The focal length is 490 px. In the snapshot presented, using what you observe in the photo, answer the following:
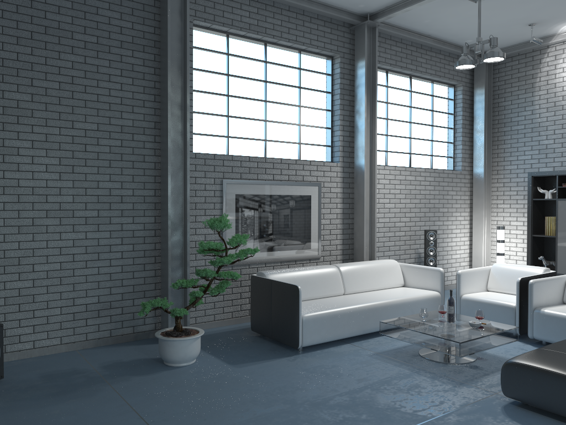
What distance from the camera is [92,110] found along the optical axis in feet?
15.9

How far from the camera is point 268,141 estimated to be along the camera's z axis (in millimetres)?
6319

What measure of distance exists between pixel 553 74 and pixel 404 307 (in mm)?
4777

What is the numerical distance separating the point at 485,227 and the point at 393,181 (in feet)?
7.34

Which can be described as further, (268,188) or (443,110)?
(443,110)

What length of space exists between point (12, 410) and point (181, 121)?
3.04 metres

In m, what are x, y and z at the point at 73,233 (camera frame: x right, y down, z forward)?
(-2.05, 0.20, 4.78)

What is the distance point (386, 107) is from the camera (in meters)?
7.58

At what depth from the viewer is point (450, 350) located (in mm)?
4223

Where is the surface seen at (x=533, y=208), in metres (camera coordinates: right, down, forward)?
(3.76, -0.06, 7.35)

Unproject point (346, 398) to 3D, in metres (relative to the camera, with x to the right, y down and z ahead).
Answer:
(0.47, 1.38, 3.64)

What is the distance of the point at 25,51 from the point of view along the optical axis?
14.8ft

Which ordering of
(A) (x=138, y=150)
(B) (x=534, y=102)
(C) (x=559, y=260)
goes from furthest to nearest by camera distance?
1. (B) (x=534, y=102)
2. (C) (x=559, y=260)
3. (A) (x=138, y=150)

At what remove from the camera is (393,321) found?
475cm

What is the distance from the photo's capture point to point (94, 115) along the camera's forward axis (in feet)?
16.0

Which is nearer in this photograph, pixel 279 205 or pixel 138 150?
pixel 138 150

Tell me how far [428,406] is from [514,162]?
231 inches

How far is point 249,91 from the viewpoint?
20.1 feet

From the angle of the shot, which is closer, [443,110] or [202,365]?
[202,365]

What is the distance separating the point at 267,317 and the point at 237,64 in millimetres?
3090

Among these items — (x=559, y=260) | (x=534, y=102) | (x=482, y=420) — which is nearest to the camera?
(x=482, y=420)

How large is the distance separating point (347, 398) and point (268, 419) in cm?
67

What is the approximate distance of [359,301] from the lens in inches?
208
